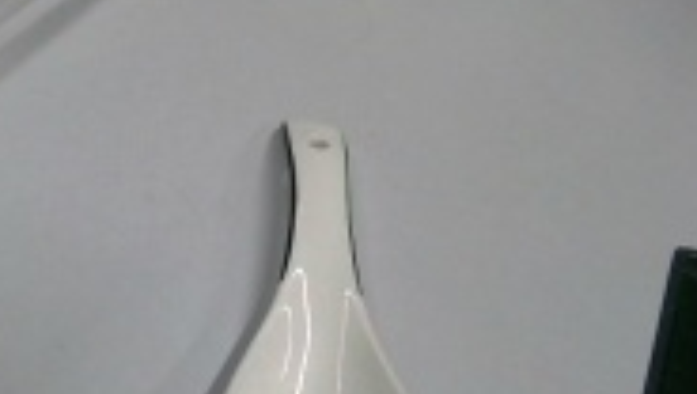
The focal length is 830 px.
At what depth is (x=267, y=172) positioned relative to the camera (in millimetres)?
229

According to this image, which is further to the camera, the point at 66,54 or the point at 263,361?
the point at 66,54

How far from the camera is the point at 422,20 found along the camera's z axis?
0.997 ft

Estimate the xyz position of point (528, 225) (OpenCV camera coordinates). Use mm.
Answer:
(48, 8, 242)

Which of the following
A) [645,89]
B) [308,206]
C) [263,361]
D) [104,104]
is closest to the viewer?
[263,361]

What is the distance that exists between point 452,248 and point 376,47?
0.09m

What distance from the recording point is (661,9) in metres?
0.35

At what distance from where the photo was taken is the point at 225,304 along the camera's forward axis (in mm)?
194

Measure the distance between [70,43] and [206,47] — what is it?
4.3cm

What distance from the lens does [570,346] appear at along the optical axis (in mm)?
215

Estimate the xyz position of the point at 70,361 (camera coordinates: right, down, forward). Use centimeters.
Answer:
(-6.1, 3.6, 17.1)

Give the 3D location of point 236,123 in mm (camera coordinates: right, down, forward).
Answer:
(-33, -22, 240)

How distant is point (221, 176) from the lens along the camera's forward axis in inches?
8.80

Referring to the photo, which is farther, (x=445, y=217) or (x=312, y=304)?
(x=445, y=217)

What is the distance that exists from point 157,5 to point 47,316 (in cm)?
13.2

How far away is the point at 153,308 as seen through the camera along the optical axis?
7.36 inches

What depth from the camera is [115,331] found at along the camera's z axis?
0.589 feet

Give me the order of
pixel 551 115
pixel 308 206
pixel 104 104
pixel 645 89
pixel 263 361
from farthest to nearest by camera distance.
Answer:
pixel 645 89 → pixel 551 115 → pixel 104 104 → pixel 308 206 → pixel 263 361

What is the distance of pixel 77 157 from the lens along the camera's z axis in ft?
0.70

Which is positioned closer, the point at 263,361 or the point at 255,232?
the point at 263,361

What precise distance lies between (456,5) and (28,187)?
0.18 metres
